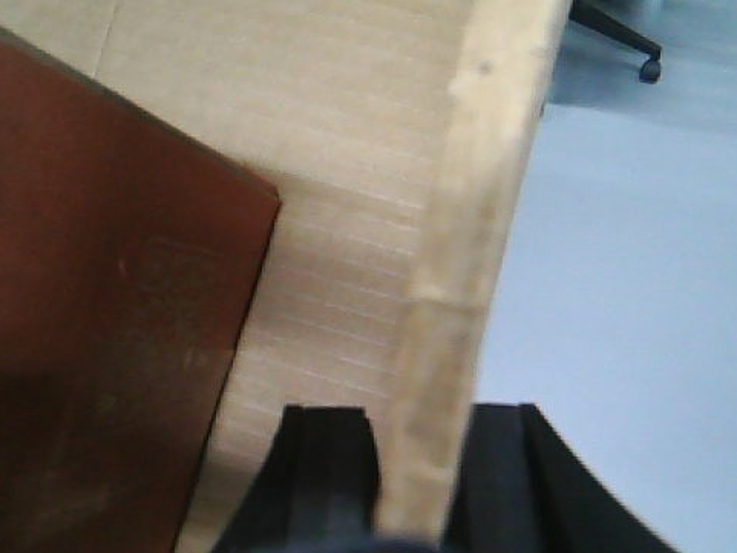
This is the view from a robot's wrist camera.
If I'm looking through this camera, how far away is the spot at pixel x=446, y=538? Measure in centimeters. Use a full sentence.

The distance between the lens and the spot at pixel x=446, y=538 is 8.5 cm.

Using depth, how far is the spot at pixel x=51, y=437 from the red-brown sheet at x=55, y=342? Measure in centimeters. Use a full sentence.

The estimated distance from the red-brown sheet at x=55, y=342 to the spot at pixel x=51, y=437 is 2.4 cm.

Is the distance from the camera to the red-brown sheet at x=55, y=342 greater than the distance to the spot at pixel x=258, y=40?

No

How far is the box at x=314, y=80 from where the picture was taken? Measure in centimeters. Use a full sentence.

The box at x=314, y=80 lies at roughly 25.9 cm from the camera.

Is the spot at pixel x=129, y=507 nearer to the point the photo was taken from than the spot at pixel x=532, y=111?

No

